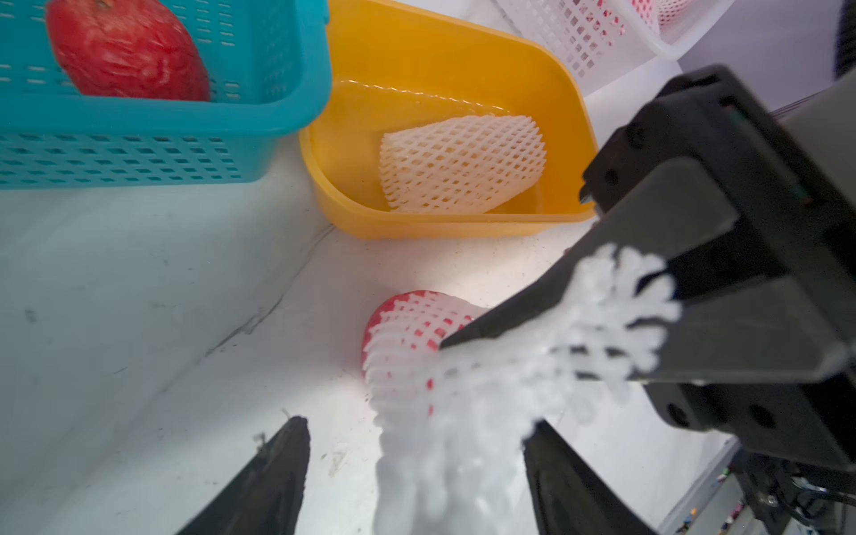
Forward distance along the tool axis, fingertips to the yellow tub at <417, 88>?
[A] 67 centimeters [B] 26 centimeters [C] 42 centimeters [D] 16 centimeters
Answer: B
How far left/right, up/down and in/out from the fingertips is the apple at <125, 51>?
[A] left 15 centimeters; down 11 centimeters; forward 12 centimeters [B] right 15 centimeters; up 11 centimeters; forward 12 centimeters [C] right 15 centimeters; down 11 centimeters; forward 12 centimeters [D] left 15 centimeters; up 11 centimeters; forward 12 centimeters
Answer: D
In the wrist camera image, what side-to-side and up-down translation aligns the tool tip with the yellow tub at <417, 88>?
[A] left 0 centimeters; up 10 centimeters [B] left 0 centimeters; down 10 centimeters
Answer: A
